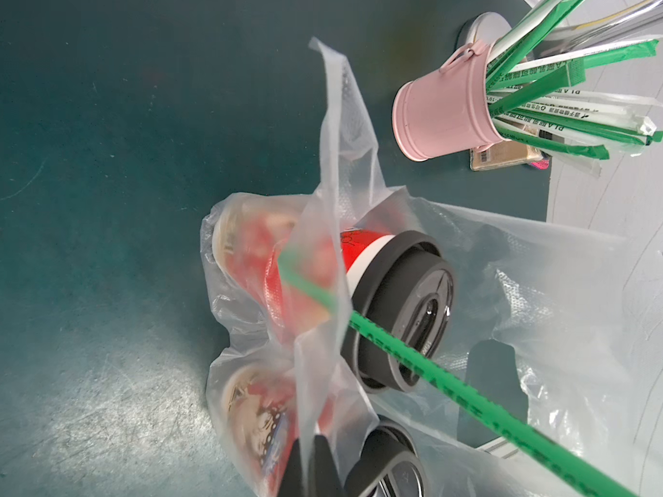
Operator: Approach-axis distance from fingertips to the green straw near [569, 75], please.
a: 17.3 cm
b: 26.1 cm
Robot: b: 26.1 cm
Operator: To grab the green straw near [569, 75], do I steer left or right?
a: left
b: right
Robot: b: right
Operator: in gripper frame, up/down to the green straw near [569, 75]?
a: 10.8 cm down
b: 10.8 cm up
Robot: b: 10.8 cm up
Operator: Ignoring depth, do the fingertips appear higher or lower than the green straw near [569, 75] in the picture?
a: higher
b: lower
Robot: b: lower
